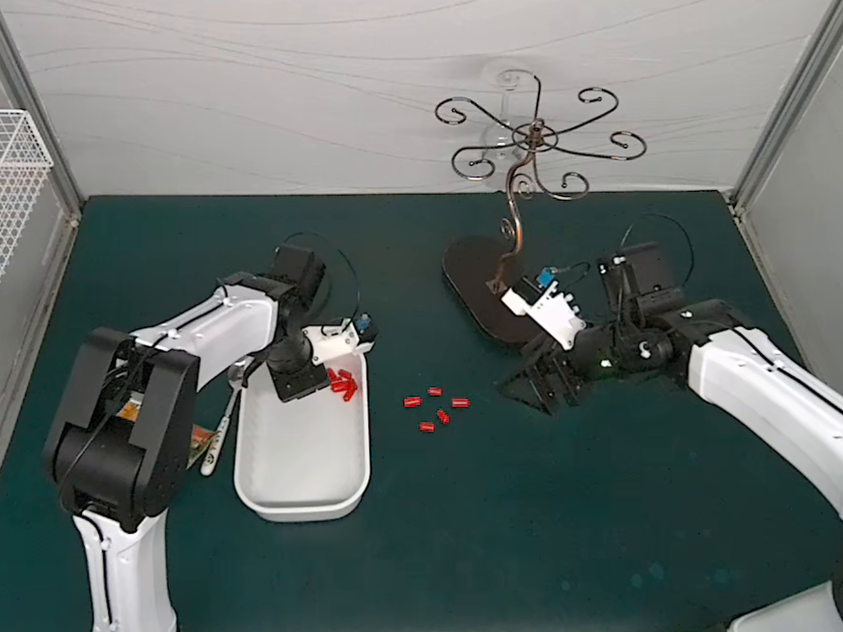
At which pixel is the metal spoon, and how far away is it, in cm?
(206, 465), 91.6 cm
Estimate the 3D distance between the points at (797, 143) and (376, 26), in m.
0.697
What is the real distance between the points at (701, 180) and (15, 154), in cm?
107.7
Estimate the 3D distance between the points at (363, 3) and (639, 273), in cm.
54.8
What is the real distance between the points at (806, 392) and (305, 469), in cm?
59.3
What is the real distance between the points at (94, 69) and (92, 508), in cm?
73.7
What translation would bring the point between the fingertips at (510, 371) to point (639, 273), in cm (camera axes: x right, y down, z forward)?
9.9, -12.1, -15.8
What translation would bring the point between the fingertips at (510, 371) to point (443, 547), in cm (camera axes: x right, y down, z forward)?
-8.0, 21.9, 1.8
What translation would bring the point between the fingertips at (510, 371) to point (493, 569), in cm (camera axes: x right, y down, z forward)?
-2.1, 23.9, 0.0
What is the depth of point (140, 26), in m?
1.008
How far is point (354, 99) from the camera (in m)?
1.116
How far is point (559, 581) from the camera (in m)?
0.834
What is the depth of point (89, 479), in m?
0.525
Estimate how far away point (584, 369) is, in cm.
75.6
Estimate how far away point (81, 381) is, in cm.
54.1
